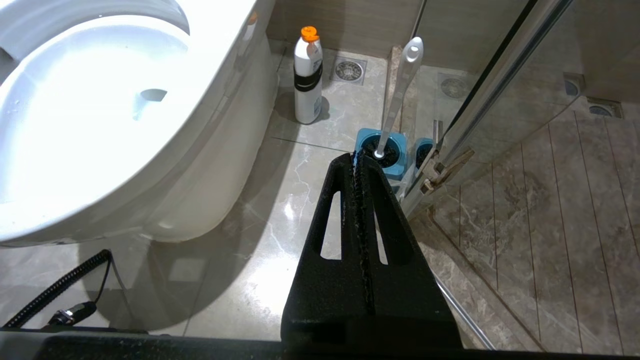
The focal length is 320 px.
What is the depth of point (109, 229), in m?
0.401
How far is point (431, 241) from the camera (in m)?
0.681
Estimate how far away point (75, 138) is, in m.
0.514
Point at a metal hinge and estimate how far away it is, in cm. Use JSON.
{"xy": [442, 169], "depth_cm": 44.4}
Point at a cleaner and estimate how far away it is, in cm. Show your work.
Position in the image: (307, 75)
Opposite edges: (293, 75), (321, 75)
Apparent size = 321 - 293 = 28 px
Actual size ≈ 6.2 cm
Depth = focal length · actual size / apparent size = 320 · 6.2 / 28 = 70.9 cm
